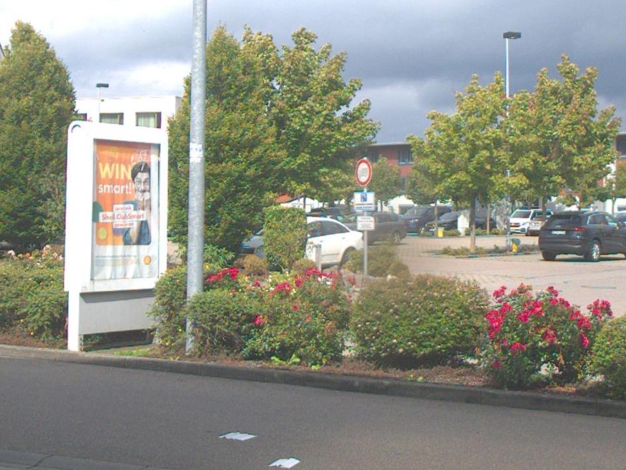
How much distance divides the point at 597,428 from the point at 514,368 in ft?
4.34

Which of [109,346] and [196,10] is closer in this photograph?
[196,10]

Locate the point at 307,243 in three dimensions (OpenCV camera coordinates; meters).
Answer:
(-0.15, 0.21, 26.58)

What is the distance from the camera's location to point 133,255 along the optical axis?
13472mm

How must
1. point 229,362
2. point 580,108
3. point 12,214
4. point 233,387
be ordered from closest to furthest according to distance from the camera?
point 233,387 → point 229,362 → point 12,214 → point 580,108

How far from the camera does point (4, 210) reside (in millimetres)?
31627

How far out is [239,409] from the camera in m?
8.94

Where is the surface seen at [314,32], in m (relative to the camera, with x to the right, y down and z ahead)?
(0.04, -6.07, 33.40)

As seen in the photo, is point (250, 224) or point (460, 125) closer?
point (250, 224)

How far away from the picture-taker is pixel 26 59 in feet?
106

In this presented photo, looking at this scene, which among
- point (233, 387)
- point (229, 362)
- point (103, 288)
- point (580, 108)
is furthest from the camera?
point (580, 108)

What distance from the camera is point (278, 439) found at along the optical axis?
769 cm

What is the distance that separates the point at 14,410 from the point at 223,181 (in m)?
17.8

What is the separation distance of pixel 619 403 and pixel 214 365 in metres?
4.03

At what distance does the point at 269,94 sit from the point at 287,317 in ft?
66.2

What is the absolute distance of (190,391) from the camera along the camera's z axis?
388 inches

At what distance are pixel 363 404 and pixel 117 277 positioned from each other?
496cm

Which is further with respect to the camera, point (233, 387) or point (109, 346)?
point (109, 346)

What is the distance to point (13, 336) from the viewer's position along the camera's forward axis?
13370 millimetres

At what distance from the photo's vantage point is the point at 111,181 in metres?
13.2

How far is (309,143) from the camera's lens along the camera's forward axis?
30773 millimetres

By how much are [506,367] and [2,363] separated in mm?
5566

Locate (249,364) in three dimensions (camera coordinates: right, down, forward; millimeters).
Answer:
(-667, 1283, 11046)
